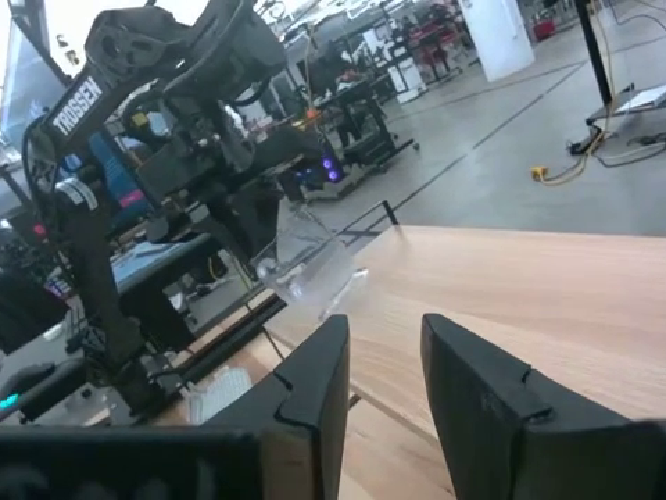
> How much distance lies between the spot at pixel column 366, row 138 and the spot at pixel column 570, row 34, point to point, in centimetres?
297.1 cm
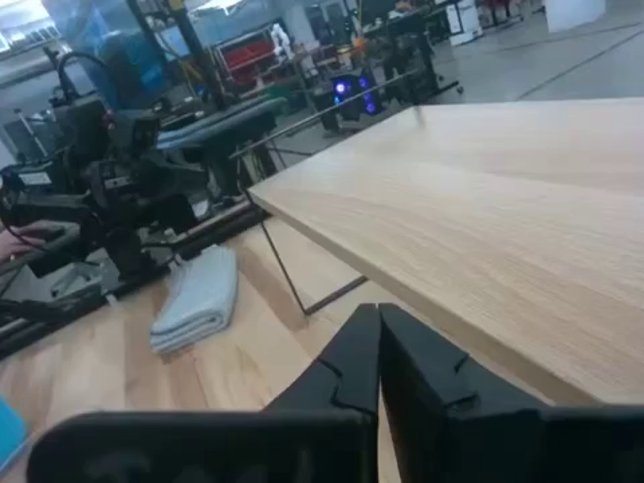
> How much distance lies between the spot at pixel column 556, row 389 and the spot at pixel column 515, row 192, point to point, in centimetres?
11.7 cm
